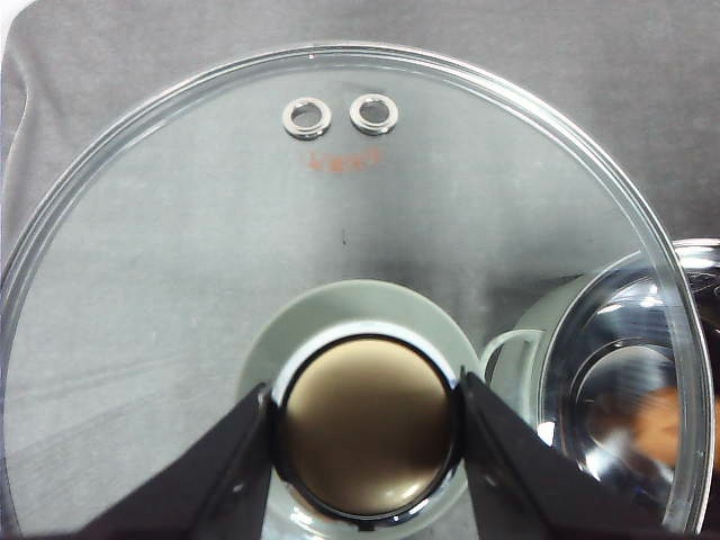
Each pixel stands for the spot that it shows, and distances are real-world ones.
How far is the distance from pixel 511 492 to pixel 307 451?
0.149 ft

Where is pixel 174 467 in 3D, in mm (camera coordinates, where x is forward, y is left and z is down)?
(84, 33, 32)

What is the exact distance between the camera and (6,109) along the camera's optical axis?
53.0 centimetres

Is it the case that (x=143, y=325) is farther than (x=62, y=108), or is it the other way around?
(x=62, y=108)

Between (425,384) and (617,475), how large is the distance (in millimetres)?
277

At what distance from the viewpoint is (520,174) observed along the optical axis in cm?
51.0

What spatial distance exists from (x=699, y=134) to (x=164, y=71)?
555mm

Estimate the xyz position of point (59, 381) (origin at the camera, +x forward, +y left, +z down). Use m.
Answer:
(0.449, 0.276, 0.099)

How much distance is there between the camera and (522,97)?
17.8 cm

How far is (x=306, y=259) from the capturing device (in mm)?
485

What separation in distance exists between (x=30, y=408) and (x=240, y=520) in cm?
45.5

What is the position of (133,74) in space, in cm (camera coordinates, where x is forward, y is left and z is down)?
(54.3, 25.5, -20.6)

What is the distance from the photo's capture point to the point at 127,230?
492 millimetres

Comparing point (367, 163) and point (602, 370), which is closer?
point (602, 370)

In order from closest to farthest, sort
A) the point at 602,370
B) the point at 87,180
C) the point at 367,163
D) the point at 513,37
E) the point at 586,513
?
the point at 586,513 < the point at 87,180 < the point at 602,370 < the point at 367,163 < the point at 513,37

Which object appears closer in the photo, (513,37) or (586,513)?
(586,513)

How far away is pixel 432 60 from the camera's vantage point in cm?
17.4

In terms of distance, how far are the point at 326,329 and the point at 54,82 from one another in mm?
575

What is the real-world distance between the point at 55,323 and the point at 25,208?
0.404 feet

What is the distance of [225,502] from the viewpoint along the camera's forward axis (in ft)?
0.26

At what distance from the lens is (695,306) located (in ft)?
0.58

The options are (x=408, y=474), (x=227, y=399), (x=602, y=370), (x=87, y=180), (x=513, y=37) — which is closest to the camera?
(x=408, y=474)

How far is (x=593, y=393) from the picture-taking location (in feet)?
1.08
